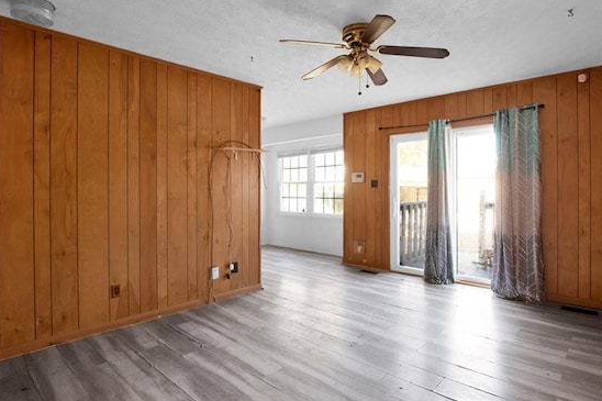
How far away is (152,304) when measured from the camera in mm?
3375

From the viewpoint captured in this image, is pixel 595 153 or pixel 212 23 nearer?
pixel 212 23

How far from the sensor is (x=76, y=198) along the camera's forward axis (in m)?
2.89

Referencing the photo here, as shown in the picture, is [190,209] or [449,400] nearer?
[449,400]

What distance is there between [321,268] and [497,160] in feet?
9.55

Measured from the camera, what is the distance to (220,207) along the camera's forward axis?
3893mm

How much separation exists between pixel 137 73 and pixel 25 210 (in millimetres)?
1513

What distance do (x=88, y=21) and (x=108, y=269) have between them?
2.06m

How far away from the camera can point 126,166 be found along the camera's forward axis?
3.16 meters

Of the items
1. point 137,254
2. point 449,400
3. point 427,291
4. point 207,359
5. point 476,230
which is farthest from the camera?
point 476,230

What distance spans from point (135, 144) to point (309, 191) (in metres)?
4.02

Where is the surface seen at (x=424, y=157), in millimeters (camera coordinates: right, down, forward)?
(1842, -639, 4888)

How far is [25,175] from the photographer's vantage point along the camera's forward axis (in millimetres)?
2654

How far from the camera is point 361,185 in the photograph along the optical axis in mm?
5451

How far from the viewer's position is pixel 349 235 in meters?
5.65

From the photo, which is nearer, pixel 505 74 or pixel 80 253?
pixel 80 253

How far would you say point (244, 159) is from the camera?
13.4 ft

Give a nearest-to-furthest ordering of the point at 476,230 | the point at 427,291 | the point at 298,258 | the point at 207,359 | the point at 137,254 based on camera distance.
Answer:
the point at 207,359, the point at 137,254, the point at 427,291, the point at 476,230, the point at 298,258

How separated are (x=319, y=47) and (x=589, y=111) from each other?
9.77 ft

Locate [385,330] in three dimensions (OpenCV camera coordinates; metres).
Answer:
(0.75, 1.15, 3.00)

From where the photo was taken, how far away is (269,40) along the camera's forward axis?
9.34 feet

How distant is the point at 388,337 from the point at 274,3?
2747 mm

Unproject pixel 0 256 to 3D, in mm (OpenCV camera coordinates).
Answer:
(-2215, 410, 2566)
